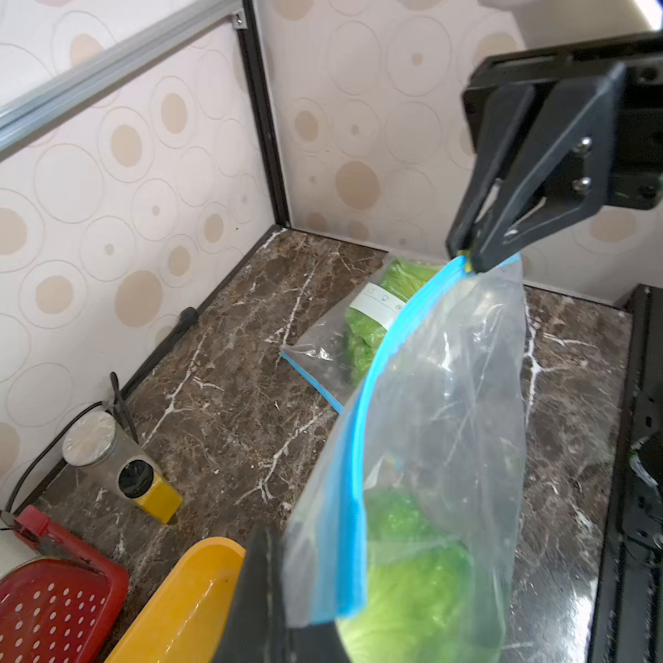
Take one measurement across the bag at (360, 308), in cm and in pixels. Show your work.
Physical span ≈ 24.8 cm
Opposite edges: (309, 381), (397, 256)
Span in pixels = √((397 - 309)² + (381 - 256)²) = 153 px
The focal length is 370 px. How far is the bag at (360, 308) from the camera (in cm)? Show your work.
Depth = focal length · physical span / span in pixels = 370 · 24.8 / 153 = 60.0 cm
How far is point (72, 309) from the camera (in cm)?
61.5
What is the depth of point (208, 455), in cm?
59.1
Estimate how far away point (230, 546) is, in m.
0.437
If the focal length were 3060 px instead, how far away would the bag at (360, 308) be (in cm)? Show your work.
Depth = focal length · physical span / span in pixels = 3060 · 24.8 / 153 = 496.0 cm
